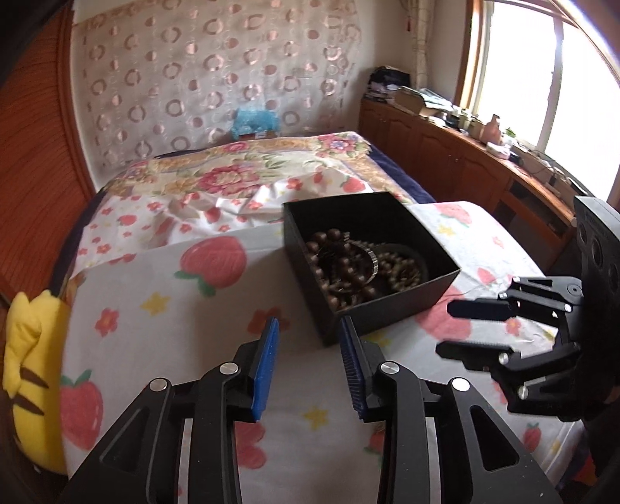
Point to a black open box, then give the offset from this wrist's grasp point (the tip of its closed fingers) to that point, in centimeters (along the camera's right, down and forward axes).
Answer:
(391, 306), offset (6.2, -0.2, 4.1)

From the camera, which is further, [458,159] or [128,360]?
[458,159]

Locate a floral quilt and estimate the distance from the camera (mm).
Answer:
(240,171), 981 mm

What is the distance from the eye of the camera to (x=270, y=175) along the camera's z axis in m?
0.95

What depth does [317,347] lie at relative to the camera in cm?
18.7

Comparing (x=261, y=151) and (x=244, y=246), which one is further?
(x=261, y=151)

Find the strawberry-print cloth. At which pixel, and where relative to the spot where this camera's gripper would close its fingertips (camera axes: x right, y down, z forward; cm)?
(186, 310), offset (-11.5, 0.9, 6.9)

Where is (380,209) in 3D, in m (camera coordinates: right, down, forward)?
(0.081, -0.063, 0.261)

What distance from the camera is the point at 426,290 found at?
6.90 inches

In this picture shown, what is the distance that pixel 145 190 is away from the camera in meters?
0.81

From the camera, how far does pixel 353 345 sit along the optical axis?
93 mm

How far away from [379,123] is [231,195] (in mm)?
1558

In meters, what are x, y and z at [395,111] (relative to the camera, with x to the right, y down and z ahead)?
(0.666, -1.184, 1.488)

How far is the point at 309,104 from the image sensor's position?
168.2cm

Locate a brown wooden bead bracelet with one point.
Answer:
(333, 256)

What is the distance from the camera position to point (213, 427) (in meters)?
0.05

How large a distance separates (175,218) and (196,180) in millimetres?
433

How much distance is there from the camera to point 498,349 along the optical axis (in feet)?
0.35

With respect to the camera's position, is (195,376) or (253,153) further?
(253,153)

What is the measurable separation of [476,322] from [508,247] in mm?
208

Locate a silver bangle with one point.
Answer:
(370, 254)

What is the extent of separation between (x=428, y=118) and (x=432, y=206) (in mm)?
1442

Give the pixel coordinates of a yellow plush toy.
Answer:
(31,368)
